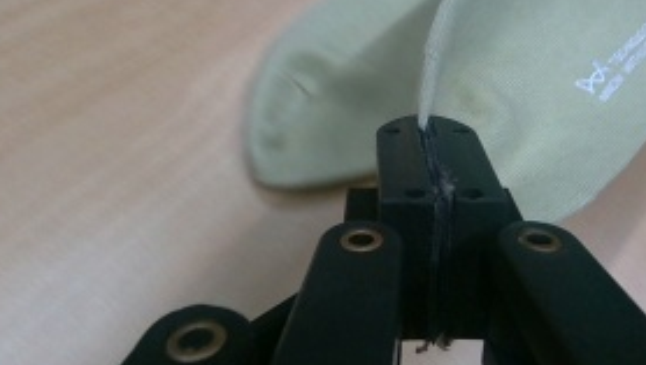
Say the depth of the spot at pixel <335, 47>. 19.8 centimetres
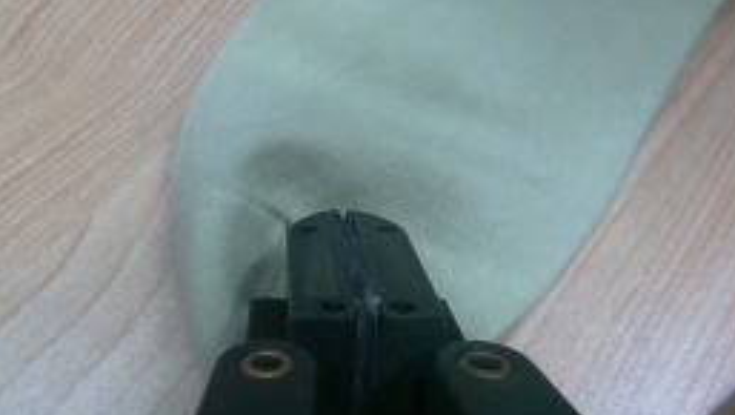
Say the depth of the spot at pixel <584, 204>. 12.7 centimetres
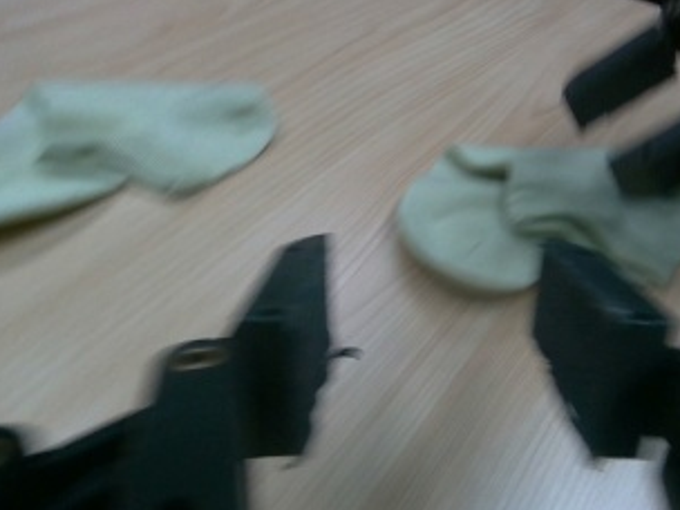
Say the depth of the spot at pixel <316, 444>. 14.3 centimetres
